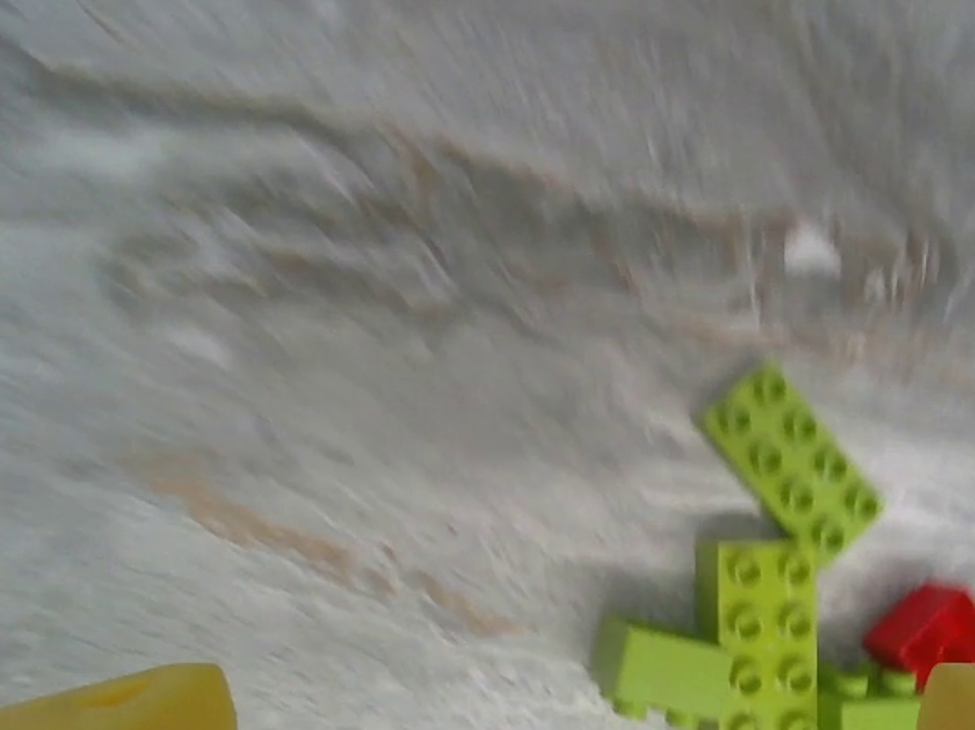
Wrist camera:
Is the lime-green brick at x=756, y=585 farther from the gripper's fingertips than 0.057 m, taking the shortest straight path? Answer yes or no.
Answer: yes
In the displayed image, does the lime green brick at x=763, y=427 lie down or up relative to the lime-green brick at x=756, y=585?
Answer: up
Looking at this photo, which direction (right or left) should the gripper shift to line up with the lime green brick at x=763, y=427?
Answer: right
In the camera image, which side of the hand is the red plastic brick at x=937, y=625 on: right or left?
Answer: right
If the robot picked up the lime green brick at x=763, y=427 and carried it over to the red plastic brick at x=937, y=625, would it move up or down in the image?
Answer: down
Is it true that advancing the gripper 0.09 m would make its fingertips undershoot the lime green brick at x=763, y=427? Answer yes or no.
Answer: yes
